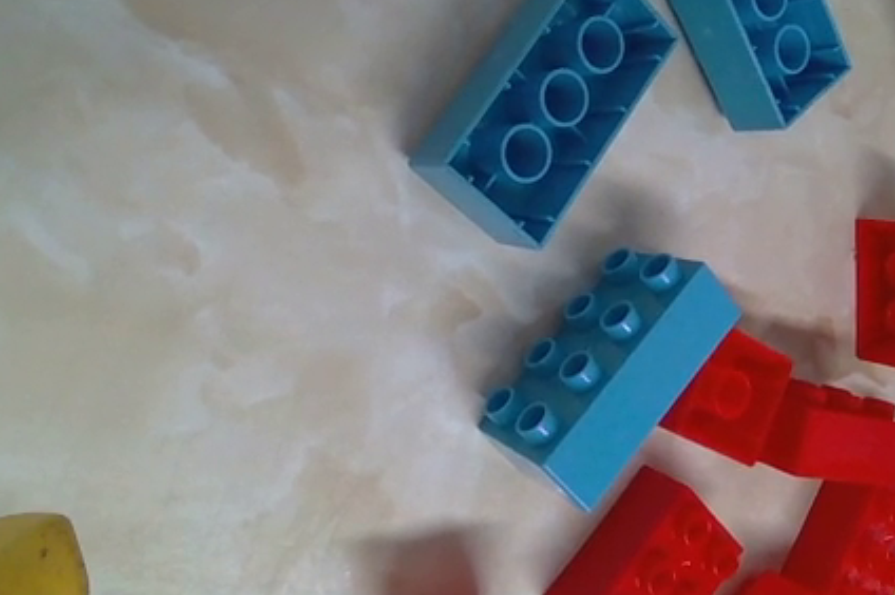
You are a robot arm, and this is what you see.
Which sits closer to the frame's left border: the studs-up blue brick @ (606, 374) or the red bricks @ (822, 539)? The studs-up blue brick
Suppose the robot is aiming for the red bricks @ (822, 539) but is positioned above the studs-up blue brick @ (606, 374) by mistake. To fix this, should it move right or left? Right
